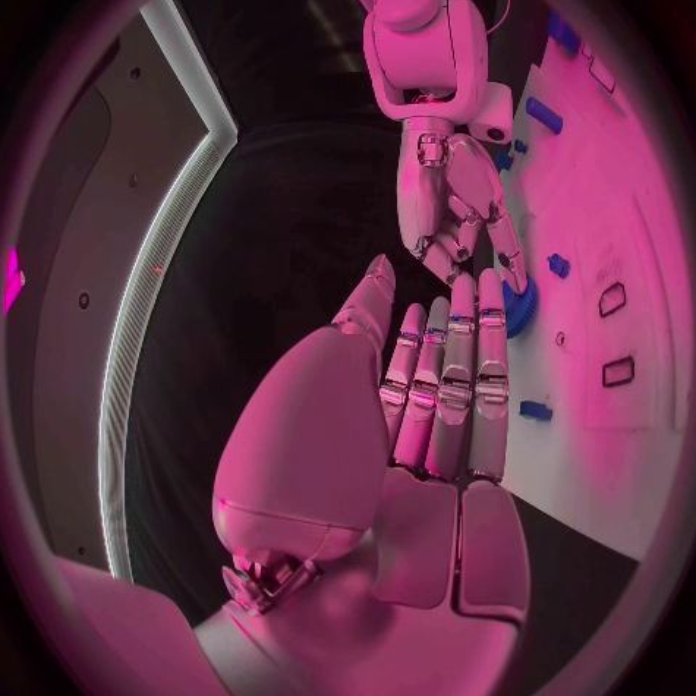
| depth gap the spot at column 180, row 367 vs the gear at column 520, row 304 (m) | 0.506 |
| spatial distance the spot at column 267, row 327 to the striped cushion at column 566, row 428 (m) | Not in this picture |
| 3D dist the spot at column 513, row 446 to the spot at column 525, row 353 (m) | 0.076 |
